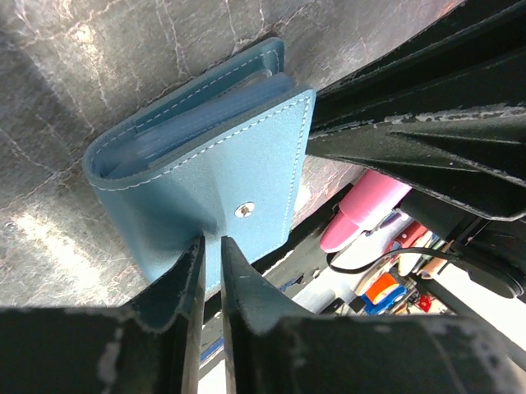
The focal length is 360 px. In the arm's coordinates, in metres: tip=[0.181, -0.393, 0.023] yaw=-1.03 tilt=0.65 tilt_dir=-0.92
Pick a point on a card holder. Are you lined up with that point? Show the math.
Card holder: at (194, 166)
Where the gripper would land if it went straight down: (188, 218)
Offset right in the image ≈ -0.009 m
Offset up in the image ≈ 0.050 m
Image right, in the arm's axes = (cos(yaw), sin(yaw)) = (cos(-1.03), sin(-1.03)) = (0.515, -0.857)
Image up, in the arm's axes = (-sin(yaw), cos(yaw)) = (0.857, 0.515)
Move = offset right · image right + offset up · image up = -0.009 · (0.515, -0.857) + 0.050 · (0.857, 0.515) = (0.038, 0.033) m
Goal = tip + move = (0.181, -0.393) + (0.038, 0.033) = (0.219, -0.360) m
Distance to move = √(0.038² + 0.033²) = 0.050 m
Lined up (within 0.02 m)? 0.050 ≥ 0.02, so no
